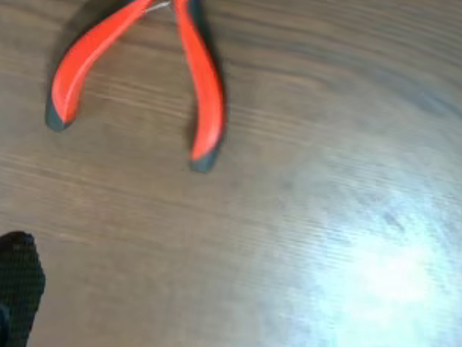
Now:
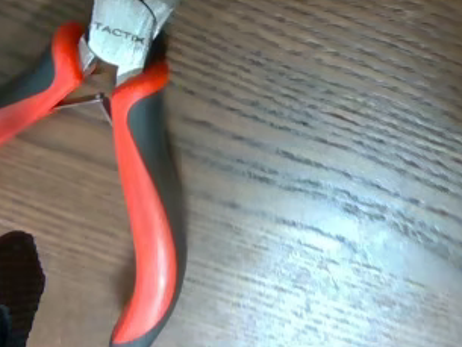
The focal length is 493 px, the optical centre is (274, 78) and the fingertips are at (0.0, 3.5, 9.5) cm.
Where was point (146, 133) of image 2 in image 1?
[195, 18]
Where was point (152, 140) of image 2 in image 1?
[198, 23]
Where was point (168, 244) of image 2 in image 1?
[217, 90]
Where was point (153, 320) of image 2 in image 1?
[213, 142]
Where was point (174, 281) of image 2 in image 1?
[222, 115]
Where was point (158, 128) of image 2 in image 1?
[201, 17]
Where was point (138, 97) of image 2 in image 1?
out of view
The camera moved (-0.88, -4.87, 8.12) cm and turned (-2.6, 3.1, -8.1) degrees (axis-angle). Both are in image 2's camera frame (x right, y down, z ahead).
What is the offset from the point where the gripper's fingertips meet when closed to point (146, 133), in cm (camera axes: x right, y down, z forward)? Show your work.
In image 1: (195, 18)
Lens distortion: small
With the camera's turn undone = (195, 18) rotated by (2.6, -3.1, 8.1) degrees = (178, -18)
Shift in y = -18 − 133 = -151 px
Pixels from centre = -18 − 78 = -96 px
Depth = (focal length × move down − pixels from centre × move ahead) / shift = (493 × (-4.87) − (-96) × 8.12) / (-151) = (-2400.91 − (-779.52)) / (-151) = -1621.39 / (-151) = 10.7 cm
Right of the camera = (x − centre x) × depth / focal length = (146 − 274) × 10.7 / 493 = -2.8 cm
Down from the camera = (y − centre y) × depth / focal length = (133 − 78) × 10.7 / 493 = 1.2 cm
From the fingertips = (right, down, depth) − fingertips = (-2.8, 1.2, 10.7) − (0.0, 3.5, 9.5) = (-2.8, -2.3, 1.2) cm
Would the fingertips close on that exact spot? no
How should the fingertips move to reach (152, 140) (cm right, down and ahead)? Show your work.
In image 1: (198, 23)
Lens distortion: small
With the camera's turn undone = (198, 23) rotated by (2.6, -3.1, 8.1) degrees = (180, -13)
Shift in y = -13 − 140 = -153 px
Pixels from centre = -13 − 78 = -91 px
Depth = (focal length × move down − pixels from centre × move ahead) / shift = (493 × (-4.87) − (-91) × 8.12) / (-153) = (-2400.91 − (-738.92)) / (-153) = -1661.99 / (-153) = 10.9 cm
Right of the camera = (x − centre x) × depth / focal length = (152 − 274) × 10.9 / 493 = -2.7 cm
Down from the camera = (y − centre y) × depth / focal length = (140 − 78) × 10.9 / 493 = 1.4 cm
From the fingertips = (right, down, depth) − fingertips = (-2.7, 1.4, 10.9) − (0.0, 3.5, 9.5) = (-2.7, -2.1, 1.4) cm
Would the fingertips close on that exact spot? no
